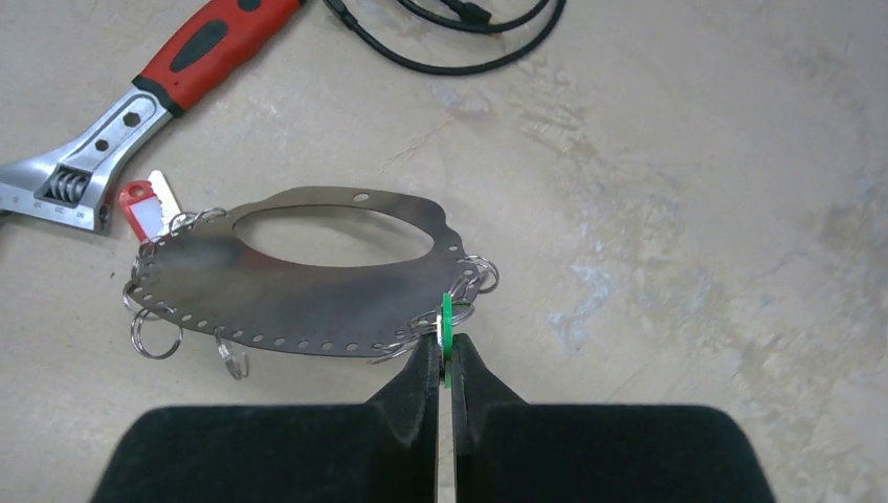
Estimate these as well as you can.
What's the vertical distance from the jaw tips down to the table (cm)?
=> 12.9cm
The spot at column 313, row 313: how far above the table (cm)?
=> 7.0cm
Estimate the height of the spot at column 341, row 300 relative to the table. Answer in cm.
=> 6.6cm
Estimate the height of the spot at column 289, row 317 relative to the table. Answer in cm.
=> 7.0cm
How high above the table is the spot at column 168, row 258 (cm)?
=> 3.2cm
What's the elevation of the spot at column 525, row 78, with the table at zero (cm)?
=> 0.0cm
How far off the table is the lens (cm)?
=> 27.6cm
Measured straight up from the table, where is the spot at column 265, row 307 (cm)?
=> 6.5cm
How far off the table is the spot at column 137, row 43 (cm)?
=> 0.0cm
